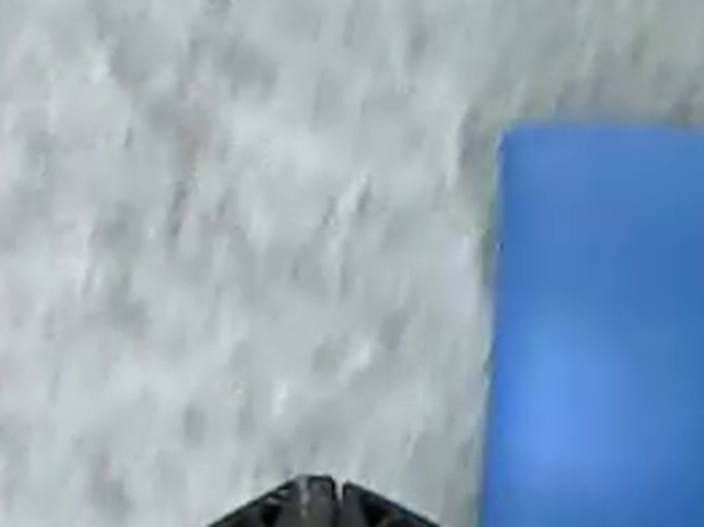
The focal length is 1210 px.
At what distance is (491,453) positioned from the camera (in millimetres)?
176

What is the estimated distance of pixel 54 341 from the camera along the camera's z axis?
173 millimetres

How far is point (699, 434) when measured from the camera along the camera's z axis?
17.1cm

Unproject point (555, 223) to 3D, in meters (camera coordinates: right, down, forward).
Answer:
(0.027, -0.005, 0.164)

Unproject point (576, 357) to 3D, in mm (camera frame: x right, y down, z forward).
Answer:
(32, 13, 170)

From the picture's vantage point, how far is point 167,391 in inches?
6.93

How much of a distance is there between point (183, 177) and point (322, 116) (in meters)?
0.021

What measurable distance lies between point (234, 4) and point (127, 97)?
1.9 centimetres

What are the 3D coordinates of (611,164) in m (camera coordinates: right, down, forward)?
(0.034, -0.013, 0.161)

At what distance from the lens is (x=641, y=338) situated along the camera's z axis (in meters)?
0.169

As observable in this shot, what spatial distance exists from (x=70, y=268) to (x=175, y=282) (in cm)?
1.4

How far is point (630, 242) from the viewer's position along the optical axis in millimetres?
164

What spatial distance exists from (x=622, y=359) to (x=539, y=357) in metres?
0.012

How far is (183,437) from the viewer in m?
0.179

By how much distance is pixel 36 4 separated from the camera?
0.512ft

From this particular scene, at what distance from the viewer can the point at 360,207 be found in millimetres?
165

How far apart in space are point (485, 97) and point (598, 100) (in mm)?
15
